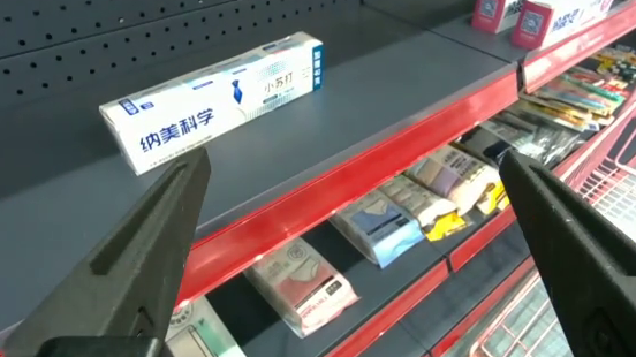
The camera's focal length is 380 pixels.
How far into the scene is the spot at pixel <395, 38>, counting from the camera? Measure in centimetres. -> 50.2cm
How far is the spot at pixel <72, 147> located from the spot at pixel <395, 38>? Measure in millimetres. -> 398mm
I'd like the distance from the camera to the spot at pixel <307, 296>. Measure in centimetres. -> 62.2cm
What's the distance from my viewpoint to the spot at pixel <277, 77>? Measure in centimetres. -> 35.2cm
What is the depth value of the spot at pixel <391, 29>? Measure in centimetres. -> 52.9cm
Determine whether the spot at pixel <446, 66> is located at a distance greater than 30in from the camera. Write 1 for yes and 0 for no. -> 0
